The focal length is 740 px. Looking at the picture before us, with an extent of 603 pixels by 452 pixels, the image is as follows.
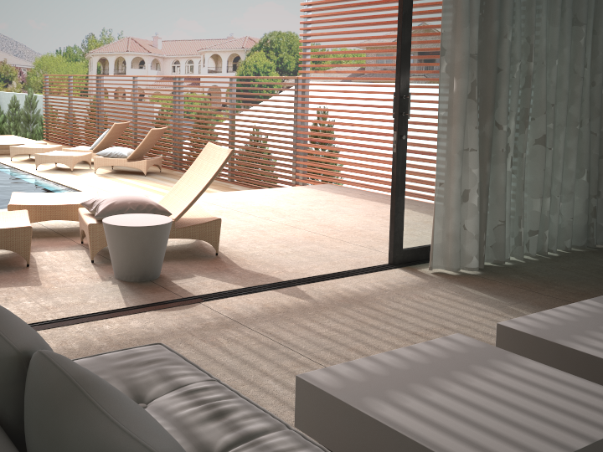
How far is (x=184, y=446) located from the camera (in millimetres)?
1937

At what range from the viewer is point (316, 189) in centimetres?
949

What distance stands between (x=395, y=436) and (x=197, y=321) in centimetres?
195

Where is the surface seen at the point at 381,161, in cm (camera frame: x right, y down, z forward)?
(99, -81, 920)

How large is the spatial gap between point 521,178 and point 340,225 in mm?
1959

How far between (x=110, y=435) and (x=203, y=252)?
16.1 ft

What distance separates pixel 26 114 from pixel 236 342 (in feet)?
68.6

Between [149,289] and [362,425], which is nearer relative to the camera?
[362,425]

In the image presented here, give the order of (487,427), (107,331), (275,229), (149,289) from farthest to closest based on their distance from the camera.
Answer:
1. (275,229)
2. (149,289)
3. (107,331)
4. (487,427)

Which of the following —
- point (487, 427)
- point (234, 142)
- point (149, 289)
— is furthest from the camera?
point (234, 142)

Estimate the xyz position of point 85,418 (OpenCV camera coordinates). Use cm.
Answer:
(-30, 27, 104)

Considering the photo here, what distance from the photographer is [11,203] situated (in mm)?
6073

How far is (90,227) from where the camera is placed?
210 inches

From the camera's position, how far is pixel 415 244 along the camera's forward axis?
571 cm

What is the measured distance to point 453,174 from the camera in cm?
526

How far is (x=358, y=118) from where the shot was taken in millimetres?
9442

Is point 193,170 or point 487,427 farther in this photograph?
point 193,170

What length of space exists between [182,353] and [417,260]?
255cm

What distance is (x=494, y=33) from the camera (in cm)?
525

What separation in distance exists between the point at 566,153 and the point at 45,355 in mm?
5530

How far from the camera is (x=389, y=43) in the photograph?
8.89 m

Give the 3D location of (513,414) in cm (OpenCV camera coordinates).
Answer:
(70, 62, 256)

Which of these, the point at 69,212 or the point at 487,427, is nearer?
the point at 487,427
